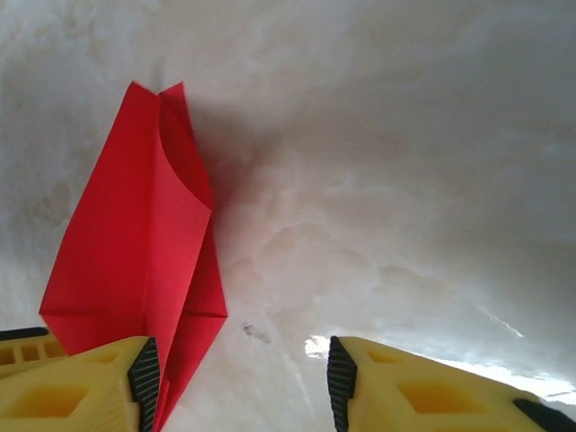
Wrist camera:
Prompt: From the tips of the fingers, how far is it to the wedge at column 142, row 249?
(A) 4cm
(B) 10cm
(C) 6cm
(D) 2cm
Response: B

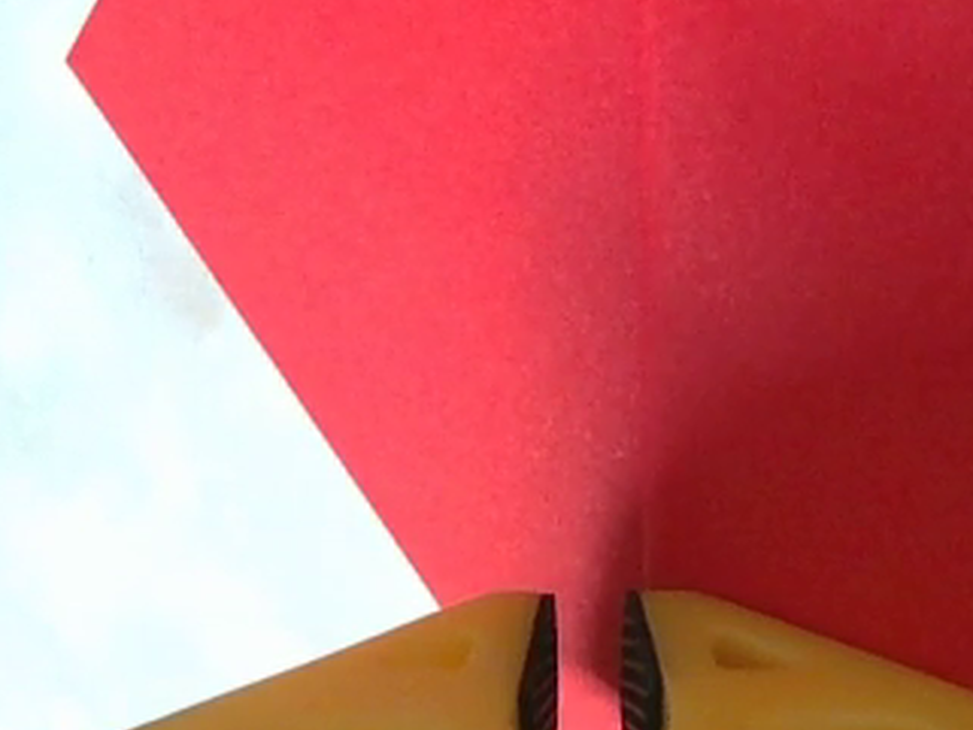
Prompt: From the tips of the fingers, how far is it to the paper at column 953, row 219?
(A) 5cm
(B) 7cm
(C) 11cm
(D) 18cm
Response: A

